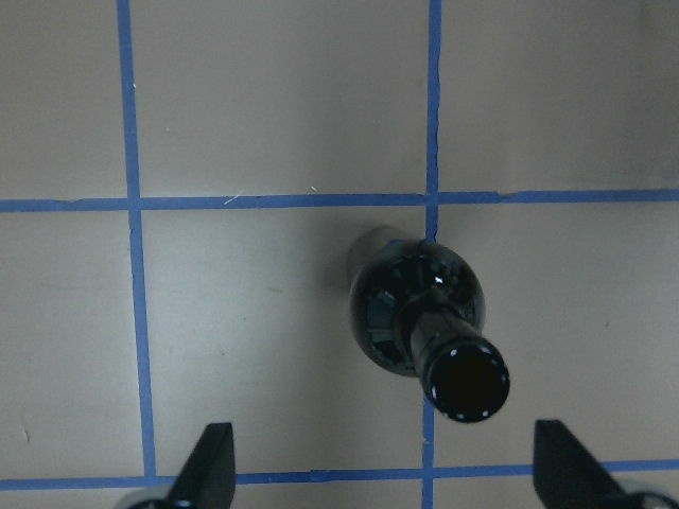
In the tool frame, the up-or-down offset from the tool line to the bottle is 3.1 cm up.
Measured from the camera, the bottle is 23.1 cm away.
The side of the gripper that the bottle is on is the right.
